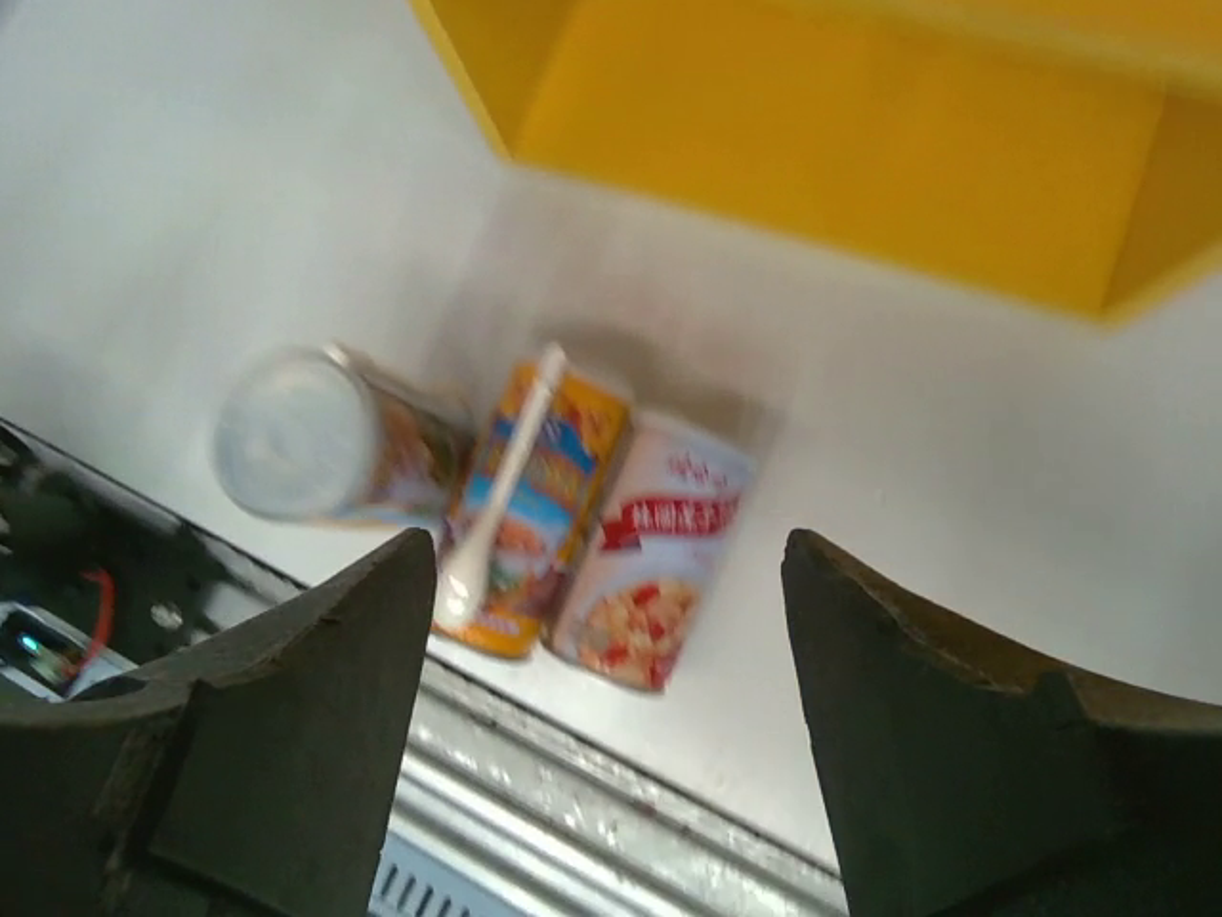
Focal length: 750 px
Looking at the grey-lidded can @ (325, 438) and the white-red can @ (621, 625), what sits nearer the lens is the grey-lidded can.
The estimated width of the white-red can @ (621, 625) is 2.2in.
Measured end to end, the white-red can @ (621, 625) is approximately 4.6in.
